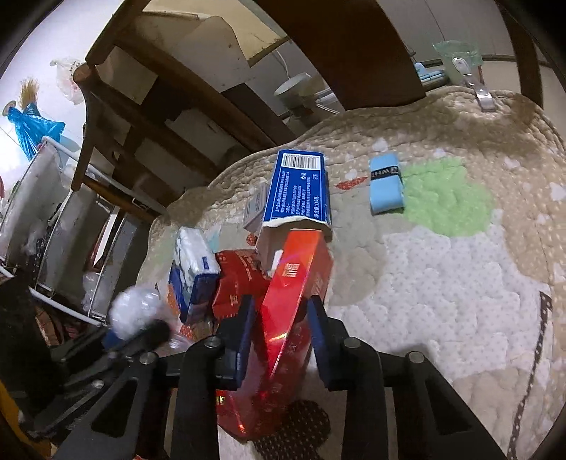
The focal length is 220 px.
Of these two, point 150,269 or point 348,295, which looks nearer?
point 348,295

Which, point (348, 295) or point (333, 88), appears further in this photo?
point (333, 88)

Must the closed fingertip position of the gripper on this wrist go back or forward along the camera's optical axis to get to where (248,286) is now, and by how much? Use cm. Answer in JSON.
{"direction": "forward", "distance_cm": 3.7}

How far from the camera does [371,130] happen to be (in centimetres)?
19.5

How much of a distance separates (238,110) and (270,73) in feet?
4.401

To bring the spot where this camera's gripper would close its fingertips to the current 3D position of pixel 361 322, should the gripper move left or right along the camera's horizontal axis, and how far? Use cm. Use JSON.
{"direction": "right", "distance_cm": 5.3}

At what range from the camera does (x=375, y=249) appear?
148 mm

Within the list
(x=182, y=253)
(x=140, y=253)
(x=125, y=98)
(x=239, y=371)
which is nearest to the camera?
(x=239, y=371)

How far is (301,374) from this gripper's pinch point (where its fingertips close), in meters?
0.061

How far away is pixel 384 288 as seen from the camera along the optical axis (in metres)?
0.131

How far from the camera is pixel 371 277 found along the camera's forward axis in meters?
0.141

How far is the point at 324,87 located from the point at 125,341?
0.979 meters

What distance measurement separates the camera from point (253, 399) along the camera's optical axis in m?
0.097

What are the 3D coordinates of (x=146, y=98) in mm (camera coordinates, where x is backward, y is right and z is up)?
(-227, -200, 219)

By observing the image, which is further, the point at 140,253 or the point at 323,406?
the point at 140,253

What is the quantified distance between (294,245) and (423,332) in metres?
0.102

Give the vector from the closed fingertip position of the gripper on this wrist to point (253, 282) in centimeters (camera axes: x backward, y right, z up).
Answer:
(-4.0, -2.1, 0.7)

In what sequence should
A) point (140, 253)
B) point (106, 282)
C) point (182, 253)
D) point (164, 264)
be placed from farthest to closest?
1. point (140, 253)
2. point (106, 282)
3. point (164, 264)
4. point (182, 253)

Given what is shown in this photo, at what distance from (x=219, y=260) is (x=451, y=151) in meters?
0.227

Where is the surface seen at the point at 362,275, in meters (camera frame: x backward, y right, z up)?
(-0.146, 0.059, -0.022)

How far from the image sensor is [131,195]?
1.828ft

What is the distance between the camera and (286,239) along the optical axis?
165mm

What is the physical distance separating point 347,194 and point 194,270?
151 mm

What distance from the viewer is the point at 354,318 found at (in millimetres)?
135

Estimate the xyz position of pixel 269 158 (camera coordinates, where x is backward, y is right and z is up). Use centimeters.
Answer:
(-28.0, -1.4, 11.7)

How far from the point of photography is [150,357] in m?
0.066

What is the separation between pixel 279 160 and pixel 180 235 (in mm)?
118
